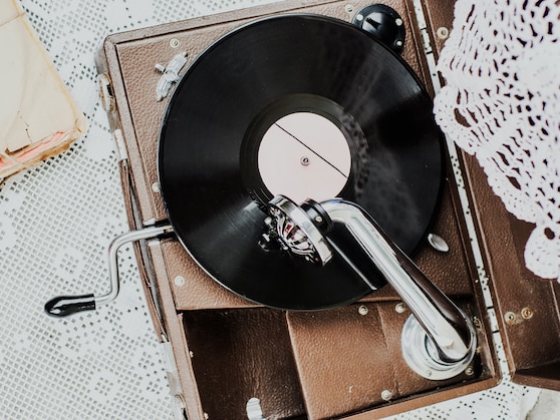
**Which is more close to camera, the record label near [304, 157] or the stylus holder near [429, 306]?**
the stylus holder

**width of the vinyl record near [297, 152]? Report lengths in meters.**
approximately 0.255 m

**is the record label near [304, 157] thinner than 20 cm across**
yes

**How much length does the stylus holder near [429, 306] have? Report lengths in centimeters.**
approximately 19.7 cm

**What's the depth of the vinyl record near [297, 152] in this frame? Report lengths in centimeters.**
approximately 90.5 cm

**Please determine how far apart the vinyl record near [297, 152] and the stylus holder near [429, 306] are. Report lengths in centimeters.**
approximately 21.5 cm

